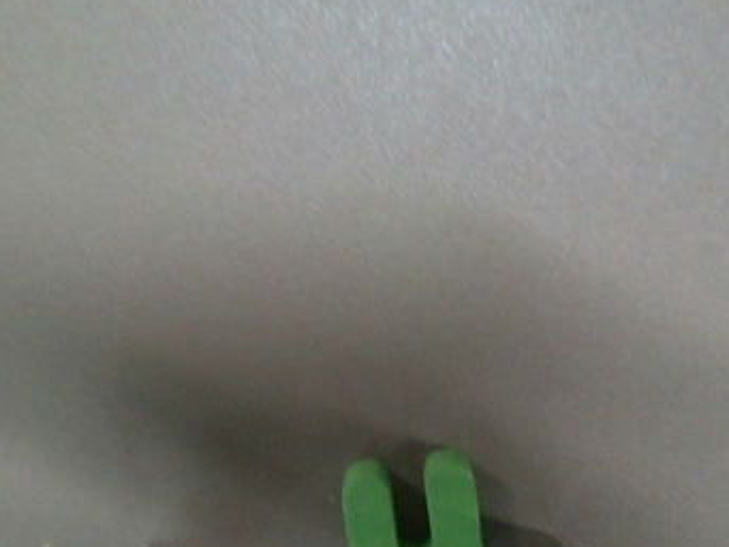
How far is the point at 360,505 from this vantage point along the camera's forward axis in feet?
0.467

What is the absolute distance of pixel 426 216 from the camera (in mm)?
142

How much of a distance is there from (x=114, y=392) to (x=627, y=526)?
0.312 ft

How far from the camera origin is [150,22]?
0.454 ft

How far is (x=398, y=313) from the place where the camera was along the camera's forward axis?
144 millimetres

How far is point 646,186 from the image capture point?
14.0 centimetres

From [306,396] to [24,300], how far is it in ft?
0.167

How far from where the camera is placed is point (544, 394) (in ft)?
0.477

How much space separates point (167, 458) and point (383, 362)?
42 millimetres

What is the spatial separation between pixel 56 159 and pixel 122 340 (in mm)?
33

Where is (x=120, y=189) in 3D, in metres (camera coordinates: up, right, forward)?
(0.014, -0.041, 0.142)

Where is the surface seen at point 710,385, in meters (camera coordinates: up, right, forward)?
(-0.020, 0.062, 0.145)

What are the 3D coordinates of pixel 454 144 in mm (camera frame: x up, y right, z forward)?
(22, 15, 140)

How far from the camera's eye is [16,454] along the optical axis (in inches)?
5.86

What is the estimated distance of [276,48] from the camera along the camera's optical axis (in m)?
0.138

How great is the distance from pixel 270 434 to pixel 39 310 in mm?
45

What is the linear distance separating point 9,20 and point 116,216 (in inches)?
1.42

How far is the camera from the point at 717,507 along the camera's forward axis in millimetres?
148
